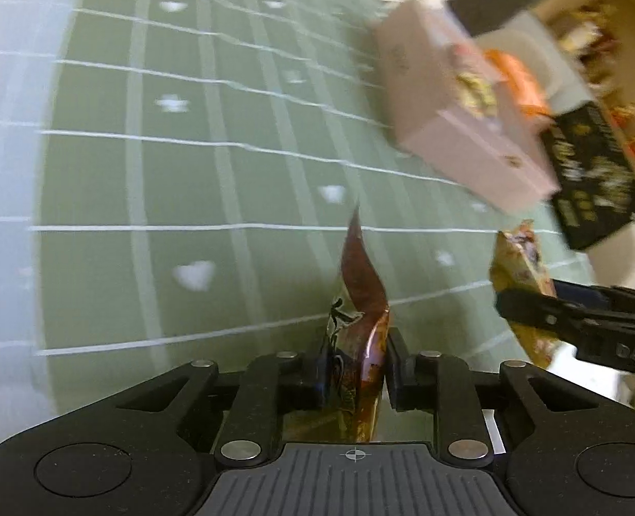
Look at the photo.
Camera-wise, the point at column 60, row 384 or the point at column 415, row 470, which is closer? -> point at column 415, row 470
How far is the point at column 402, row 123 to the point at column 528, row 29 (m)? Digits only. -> 1.444
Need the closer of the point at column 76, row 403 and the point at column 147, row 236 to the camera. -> point at column 76, row 403
